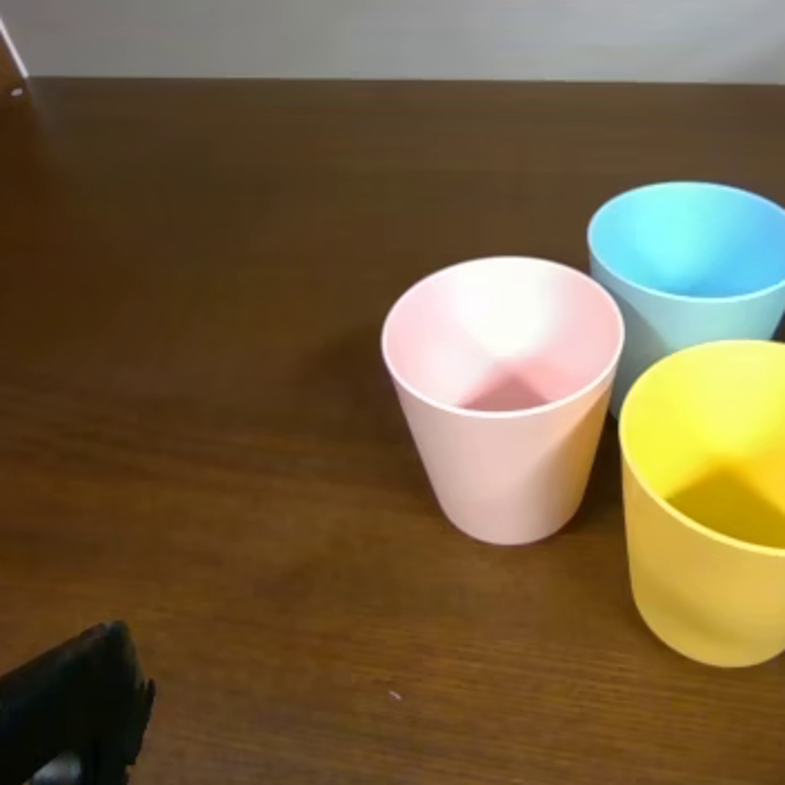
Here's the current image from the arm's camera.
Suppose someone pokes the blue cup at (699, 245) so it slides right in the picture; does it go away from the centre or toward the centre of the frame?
Away from the centre.
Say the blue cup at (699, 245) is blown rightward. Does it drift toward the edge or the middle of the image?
The edge.
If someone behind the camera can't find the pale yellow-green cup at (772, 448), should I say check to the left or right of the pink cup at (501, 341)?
Right.
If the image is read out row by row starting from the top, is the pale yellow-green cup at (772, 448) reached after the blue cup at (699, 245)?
Yes.
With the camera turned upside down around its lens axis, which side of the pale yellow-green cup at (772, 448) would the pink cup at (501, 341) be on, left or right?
Right.
